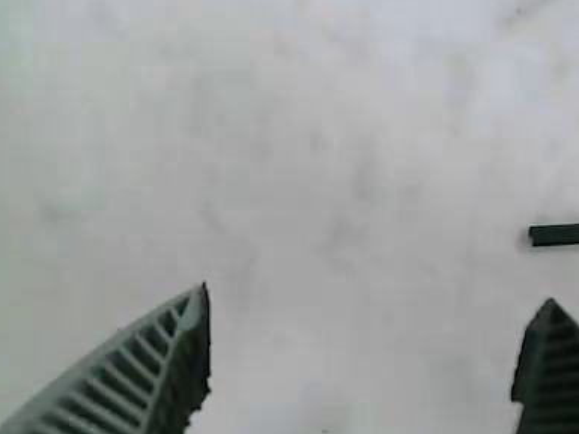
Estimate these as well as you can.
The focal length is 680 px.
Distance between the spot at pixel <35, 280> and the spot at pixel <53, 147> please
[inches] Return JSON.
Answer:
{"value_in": 1.2}
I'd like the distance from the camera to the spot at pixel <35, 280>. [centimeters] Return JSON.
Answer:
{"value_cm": 15.8}
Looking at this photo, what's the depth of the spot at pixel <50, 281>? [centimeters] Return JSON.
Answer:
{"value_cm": 15.8}
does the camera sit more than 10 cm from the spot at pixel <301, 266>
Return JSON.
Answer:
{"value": true}
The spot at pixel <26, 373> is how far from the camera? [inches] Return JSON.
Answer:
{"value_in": 6.1}
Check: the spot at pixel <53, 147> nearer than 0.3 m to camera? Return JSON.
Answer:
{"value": true}
